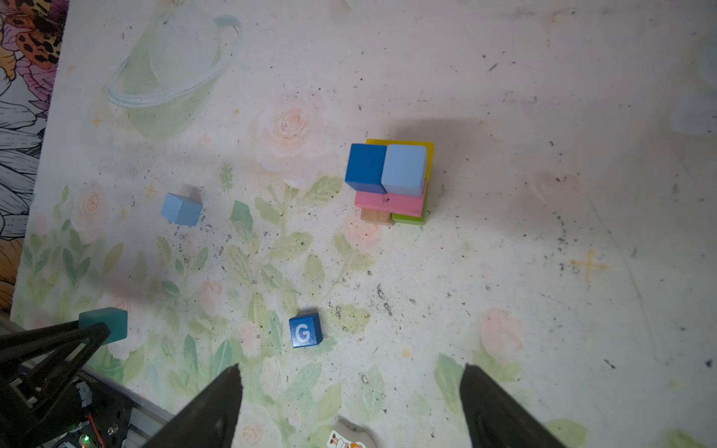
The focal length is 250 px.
[request] Up or down, and how much, to bring the fingers in line with the dark blue cube at <367, 156> in the wrist camera picture?
(A) 5 cm up (B) 5 cm down
[reply] (A)
[request] How far should the end effector advance along its axis to be level with the light blue cube at <407, 157>?
(A) 13 cm (B) 9 cm
[reply] (A)
[request] Is the light blue cube at <407, 157> left or right of the gripper, and by how much?
(A) 4 cm to the right (B) 4 cm to the left
[reply] (A)
[request] fingertips to the dark blue cube at <367, 156>, forward component along the tool axis only?
(A) 4 cm (B) 14 cm (C) 8 cm
[reply] (B)
[request] The dark blue cube at <367, 156>: left or right of the hand?
(A) left (B) right
[reply] (B)
[request] Quick sanity check: is the teal cube at <113, 316> closer than 50 cm to the end effector tips?
(A) No (B) Yes
[reply] (B)
[request] how far up or down should you move the gripper, in its own frame, to line up on the light blue cube at <407, 157>?
(A) 5 cm down (B) 5 cm up
[reply] (B)
